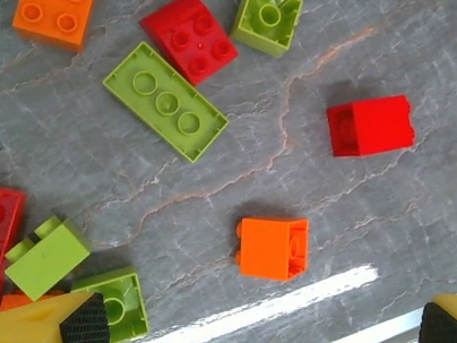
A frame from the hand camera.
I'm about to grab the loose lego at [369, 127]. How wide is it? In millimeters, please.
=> 31 millimeters
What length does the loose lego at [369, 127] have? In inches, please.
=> 1.9 inches
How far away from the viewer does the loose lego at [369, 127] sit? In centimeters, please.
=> 25.7 centimeters
